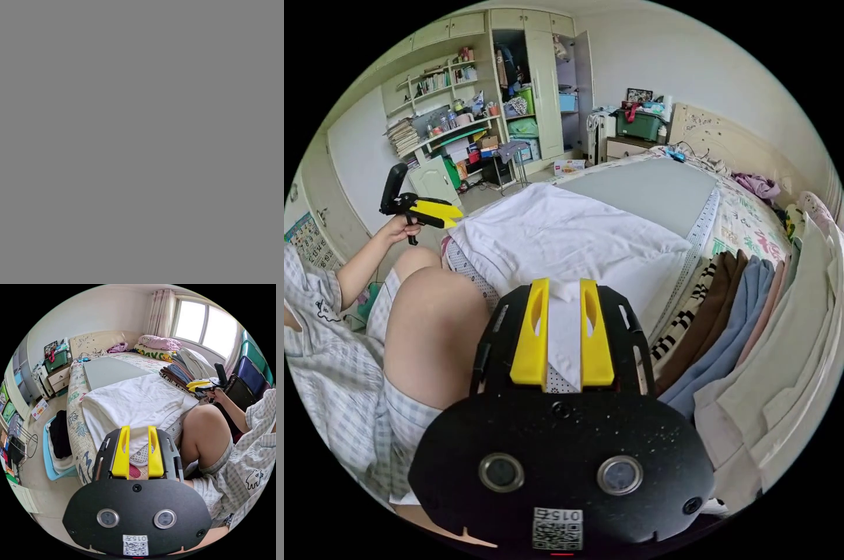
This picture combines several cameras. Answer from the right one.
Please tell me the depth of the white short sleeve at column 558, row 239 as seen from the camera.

0.421 m

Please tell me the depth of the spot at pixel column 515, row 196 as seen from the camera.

0.575 m

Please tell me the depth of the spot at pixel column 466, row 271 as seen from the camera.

0.410 m

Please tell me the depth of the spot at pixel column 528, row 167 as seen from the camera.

2.479 m

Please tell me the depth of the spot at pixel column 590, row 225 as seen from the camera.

0.445 m

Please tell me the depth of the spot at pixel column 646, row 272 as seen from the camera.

0.339 m

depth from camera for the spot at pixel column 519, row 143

1.568 m

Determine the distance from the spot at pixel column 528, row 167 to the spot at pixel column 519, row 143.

0.977 m

